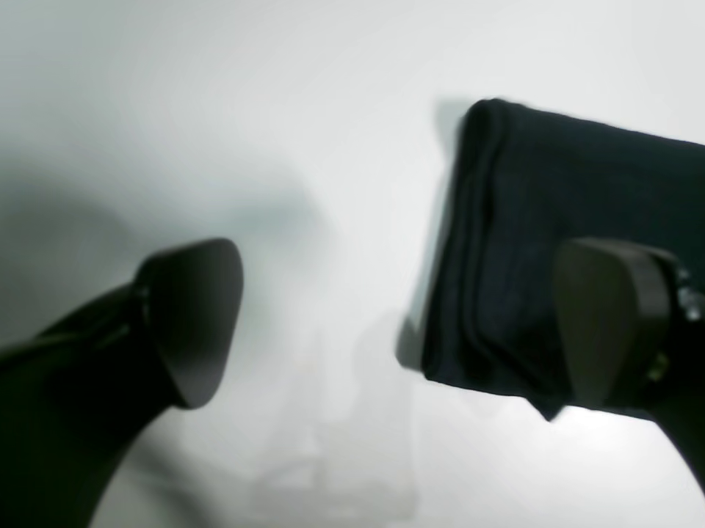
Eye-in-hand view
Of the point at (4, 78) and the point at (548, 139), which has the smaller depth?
Between the point at (4, 78) and the point at (548, 139), the one that comes first in depth is the point at (548, 139).
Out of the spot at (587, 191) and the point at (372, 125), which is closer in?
Of the two, the spot at (587, 191) and the point at (372, 125), the one nearest the camera is the spot at (587, 191).
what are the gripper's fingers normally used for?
they're used for grasping and holding things.
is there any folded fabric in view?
yes, there's a dark folded piece of fabric on the right.
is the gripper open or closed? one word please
open
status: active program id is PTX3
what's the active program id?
the active program id is PTX3.
